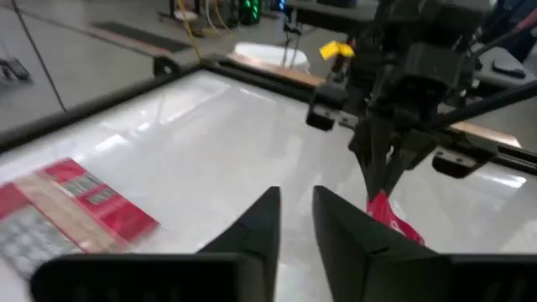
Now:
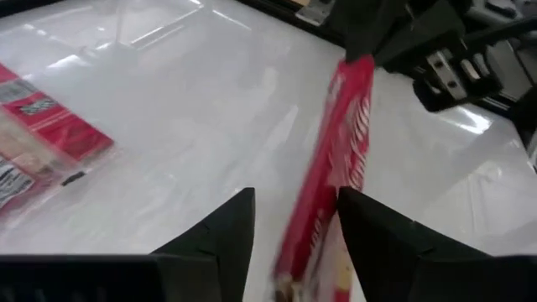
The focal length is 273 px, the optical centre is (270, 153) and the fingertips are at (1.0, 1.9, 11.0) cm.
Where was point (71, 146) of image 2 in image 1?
[125, 230]
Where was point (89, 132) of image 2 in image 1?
[140, 217]
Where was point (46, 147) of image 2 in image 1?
[106, 232]
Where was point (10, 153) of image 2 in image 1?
[78, 238]
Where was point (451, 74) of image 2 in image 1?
[453, 155]
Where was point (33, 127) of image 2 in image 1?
[97, 215]
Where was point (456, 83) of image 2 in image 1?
[461, 159]
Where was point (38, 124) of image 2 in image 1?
[100, 212]
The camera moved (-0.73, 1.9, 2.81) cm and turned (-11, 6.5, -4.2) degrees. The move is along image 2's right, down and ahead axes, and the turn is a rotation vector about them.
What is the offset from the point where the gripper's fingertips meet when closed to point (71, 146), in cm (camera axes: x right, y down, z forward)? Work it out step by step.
In image 1: (125, 230)
Lens distortion: small
Without the rotation = (125, 230) rotated by (11, -6.5, 4.2) degrees = (84, 167)
Parallax in y = 167 − 146 = 21 px
Pixels from centre = 167 − 153 = 14 px
Depth = (focal length × move down − pixels from centre × move ahead) ÷ parallax = (273 × 1.9 − 14 × 2.81) ÷ 21 = (518.7 − 39.34) ÷ 21 = 479.36 ÷ 21 = 22.8 cm
Right of the camera ≈ -16.8 cm
Down from the camera ≈ -0.6 cm
Offset = (right, down, depth) − fingertips = (-16.8, -0.6, 22.8) − (1.0, 1.9, 11.0) = (-17.8, -2.5, 11.8) cm
If I closed now, would that point be between the fingertips? no
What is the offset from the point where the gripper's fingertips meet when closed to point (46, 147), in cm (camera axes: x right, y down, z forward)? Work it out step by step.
In image 1: (106, 232)
Lens distortion: small
Without the rotation = (106, 232) rotated by (11, -6.5, 4.2) degrees = (63, 168)
Parallax in y = 168 − 147 = 21 px
Pixels from centre = 168 − 153 = 15 px
Depth = (focal length × move down − pixels from centre × move ahead) ÷ parallax = (273 × 1.9 − 15 × 2.81) ÷ 21 = (518.7 − 42.15) ÷ 21 = 476.55 ÷ 21 = 22.7 cm
Right of the camera ≈ -18.9 cm
Down from the camera ≈ -0.6 cm
Offset = (right, down, depth) − fingertips = (-18.9, -0.6, 22.7) − (1.0, 1.9, 11.0) = (-19.9, -2.5, 11.7) cm
If I closed now, would that point be between the fingertips? no
